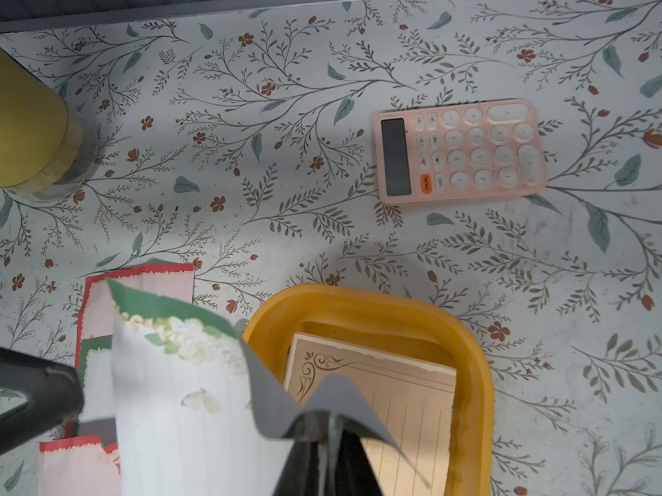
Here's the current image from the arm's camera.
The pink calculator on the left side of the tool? No.
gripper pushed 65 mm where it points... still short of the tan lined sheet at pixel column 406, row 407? Yes.
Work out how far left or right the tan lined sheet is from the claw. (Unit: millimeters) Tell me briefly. Something like 55 mm to the right.
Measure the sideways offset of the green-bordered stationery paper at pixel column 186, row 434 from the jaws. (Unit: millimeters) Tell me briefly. I'd say 51 mm to the left.
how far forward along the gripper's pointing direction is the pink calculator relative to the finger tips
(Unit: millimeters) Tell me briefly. It's 251 mm.
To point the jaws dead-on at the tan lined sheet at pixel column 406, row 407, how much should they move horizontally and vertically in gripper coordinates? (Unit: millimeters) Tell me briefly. Shift 55 mm to the right and 119 mm down.
